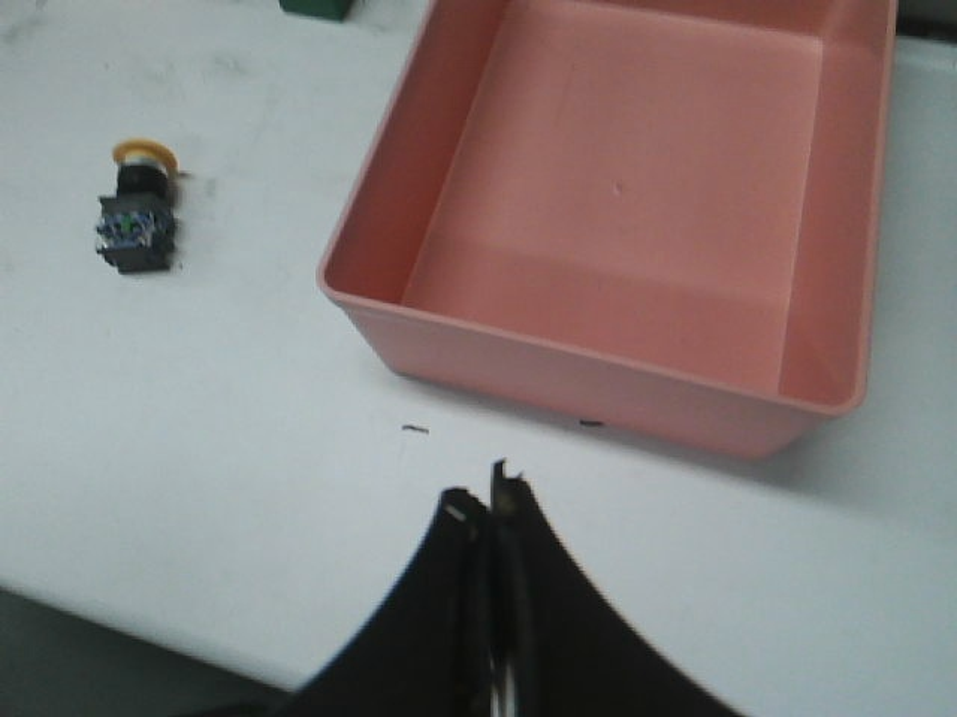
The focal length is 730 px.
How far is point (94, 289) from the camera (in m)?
0.471
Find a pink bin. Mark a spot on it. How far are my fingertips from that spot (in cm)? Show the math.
Where the fingertips would meet: at (492, 543), depth: about 11.7 cm
Pink bin: at (609, 220), depth: about 45.7 cm
Ahead = object depth - fingertip depth = 45.7 - 11.7 = 34.0 cm
Right of the fingertips: about 8.1 cm
Down from the fingertips: about -10.7 cm
Total distance = sqrt(ahead^2 + right^2 + down^2) = sqrt(34.0^2 + 8.1^2 + (-10.7)^2) = 36.6 cm
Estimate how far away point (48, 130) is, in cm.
52.8
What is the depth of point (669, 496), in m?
0.387
